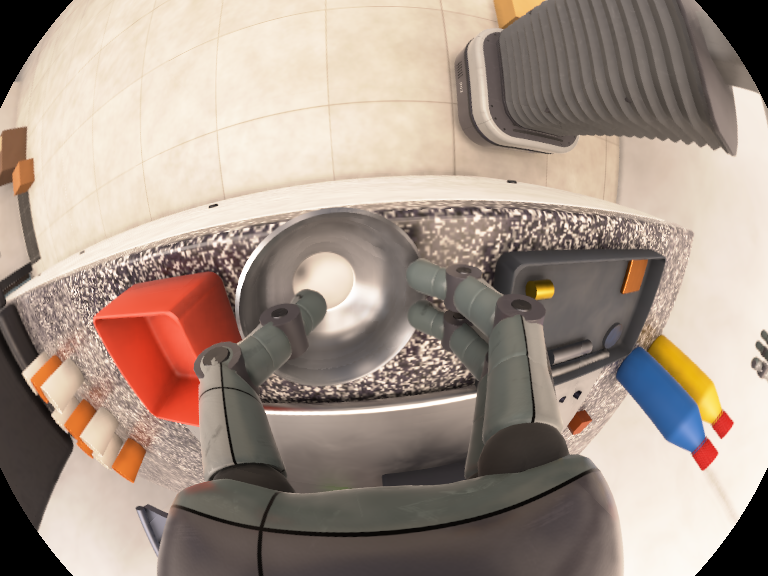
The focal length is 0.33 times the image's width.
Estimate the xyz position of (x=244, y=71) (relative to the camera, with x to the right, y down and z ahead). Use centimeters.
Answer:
(-58.4, -90.7, 68.1)

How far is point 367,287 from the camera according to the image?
0.537ft

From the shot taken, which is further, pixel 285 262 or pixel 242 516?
pixel 285 262

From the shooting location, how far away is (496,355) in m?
0.062

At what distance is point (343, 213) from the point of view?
104 millimetres

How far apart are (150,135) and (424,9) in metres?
1.391

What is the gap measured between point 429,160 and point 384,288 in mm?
958

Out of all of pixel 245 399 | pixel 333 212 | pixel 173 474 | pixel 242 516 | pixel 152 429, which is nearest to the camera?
pixel 242 516

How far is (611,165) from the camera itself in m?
0.956

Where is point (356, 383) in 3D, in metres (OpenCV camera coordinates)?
(-0.024, 0.084, 0.213)

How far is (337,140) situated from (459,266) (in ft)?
3.223

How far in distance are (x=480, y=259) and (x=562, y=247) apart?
79 mm

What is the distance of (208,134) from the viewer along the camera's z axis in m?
0.782

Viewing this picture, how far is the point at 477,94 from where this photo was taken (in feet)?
2.102

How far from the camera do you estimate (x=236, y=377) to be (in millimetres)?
67

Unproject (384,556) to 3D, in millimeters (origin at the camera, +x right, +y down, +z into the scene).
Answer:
(0, 29, 17)

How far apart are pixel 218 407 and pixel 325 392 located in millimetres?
175

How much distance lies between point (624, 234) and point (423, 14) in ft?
3.948

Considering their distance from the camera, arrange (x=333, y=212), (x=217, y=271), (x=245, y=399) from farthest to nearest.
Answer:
(x=217, y=271), (x=333, y=212), (x=245, y=399)

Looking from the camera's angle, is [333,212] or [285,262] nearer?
[333,212]

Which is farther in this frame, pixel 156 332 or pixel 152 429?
pixel 152 429

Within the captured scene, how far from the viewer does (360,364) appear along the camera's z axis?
0.150m

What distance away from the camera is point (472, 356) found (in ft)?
0.313
